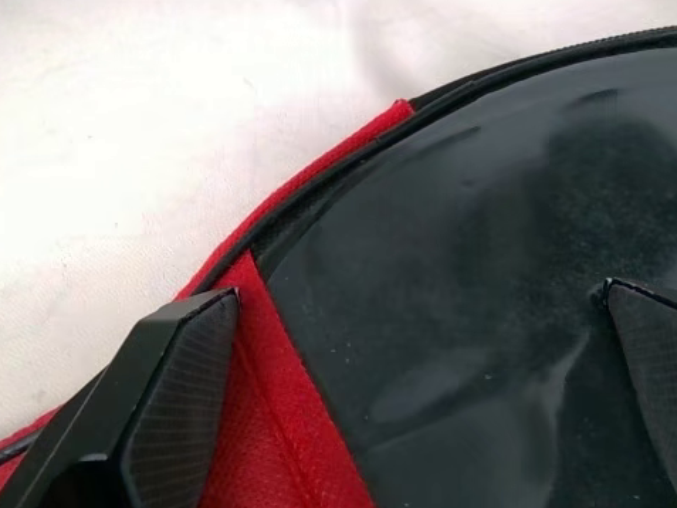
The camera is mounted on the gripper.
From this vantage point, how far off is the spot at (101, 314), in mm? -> approximately 115 mm
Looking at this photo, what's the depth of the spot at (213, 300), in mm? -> approximately 88 mm
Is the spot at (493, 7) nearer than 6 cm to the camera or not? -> nope
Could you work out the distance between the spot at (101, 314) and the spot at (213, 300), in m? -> approximately 0.039 m
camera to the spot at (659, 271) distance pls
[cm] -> approximately 10.5 cm
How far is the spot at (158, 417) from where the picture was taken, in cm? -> approximately 6.7 cm
